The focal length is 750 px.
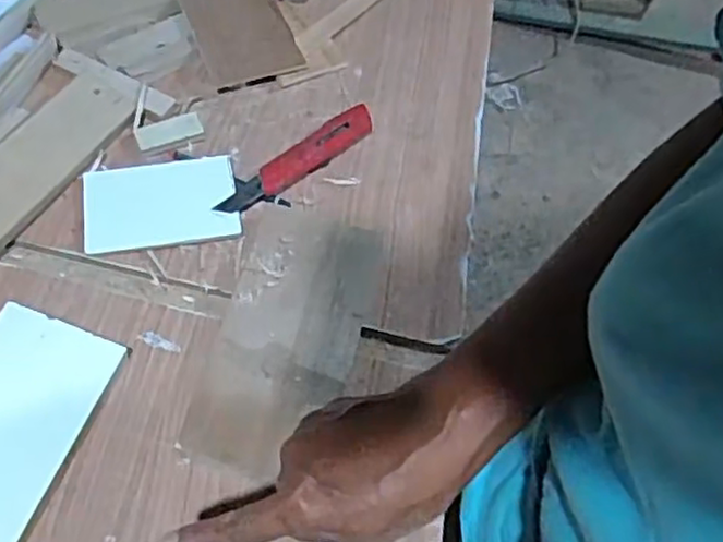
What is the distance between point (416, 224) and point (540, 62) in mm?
1372

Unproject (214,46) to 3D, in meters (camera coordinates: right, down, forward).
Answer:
(-0.139, -0.213, 0.678)

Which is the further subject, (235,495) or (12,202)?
(12,202)

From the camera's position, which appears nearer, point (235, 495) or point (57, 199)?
point (235, 495)

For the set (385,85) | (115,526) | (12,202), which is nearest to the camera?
(115,526)

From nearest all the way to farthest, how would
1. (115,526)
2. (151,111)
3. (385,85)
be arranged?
1. (115,526)
2. (151,111)
3. (385,85)

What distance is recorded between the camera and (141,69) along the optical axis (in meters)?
0.649

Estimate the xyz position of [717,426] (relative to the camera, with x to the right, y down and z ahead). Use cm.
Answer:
(9.5, 4.1, 22.7)

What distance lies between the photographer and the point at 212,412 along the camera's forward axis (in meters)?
0.493

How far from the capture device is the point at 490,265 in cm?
154.9

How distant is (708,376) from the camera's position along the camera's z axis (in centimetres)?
23.5

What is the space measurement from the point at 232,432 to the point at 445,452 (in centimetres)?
19.0

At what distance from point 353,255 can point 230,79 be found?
0.219 metres

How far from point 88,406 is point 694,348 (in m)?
0.381

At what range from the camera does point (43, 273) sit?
1.836 ft

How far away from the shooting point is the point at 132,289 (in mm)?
559

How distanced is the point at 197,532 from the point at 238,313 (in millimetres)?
196

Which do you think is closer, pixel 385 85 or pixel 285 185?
pixel 285 185

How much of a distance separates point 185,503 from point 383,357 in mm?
173

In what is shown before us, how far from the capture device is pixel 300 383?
1.685ft

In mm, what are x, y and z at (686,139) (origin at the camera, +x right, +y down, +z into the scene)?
(149, -63, 373)

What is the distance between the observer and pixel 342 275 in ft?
1.869

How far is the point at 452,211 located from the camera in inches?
25.13
